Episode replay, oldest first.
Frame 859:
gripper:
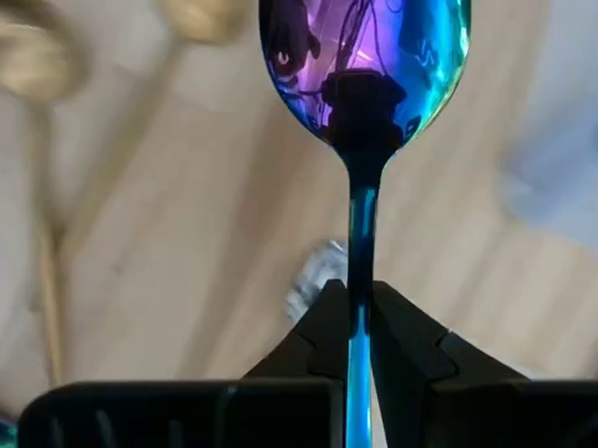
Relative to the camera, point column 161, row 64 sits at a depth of 18 cm.
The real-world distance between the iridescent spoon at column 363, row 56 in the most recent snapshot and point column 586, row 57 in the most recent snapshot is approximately 20 cm.
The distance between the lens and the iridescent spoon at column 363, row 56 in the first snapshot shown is 8 cm.
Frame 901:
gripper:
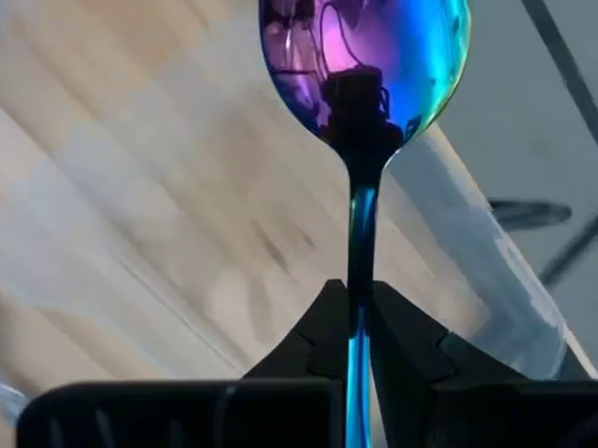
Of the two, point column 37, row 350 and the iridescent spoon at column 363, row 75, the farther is point column 37, row 350.
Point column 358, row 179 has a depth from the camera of 9 cm.
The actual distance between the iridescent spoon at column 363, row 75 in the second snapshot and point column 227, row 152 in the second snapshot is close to 14 cm.
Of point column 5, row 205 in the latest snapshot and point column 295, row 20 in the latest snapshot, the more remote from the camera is point column 5, row 205 in the latest snapshot.
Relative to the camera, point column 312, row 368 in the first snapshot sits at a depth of 6 cm.
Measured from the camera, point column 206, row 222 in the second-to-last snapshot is 19 cm away.
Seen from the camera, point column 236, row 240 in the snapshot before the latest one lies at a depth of 20 cm.
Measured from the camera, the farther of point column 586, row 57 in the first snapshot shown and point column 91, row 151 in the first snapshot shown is point column 586, row 57 in the first snapshot shown.
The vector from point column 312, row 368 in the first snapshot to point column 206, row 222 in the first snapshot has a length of 14 cm.
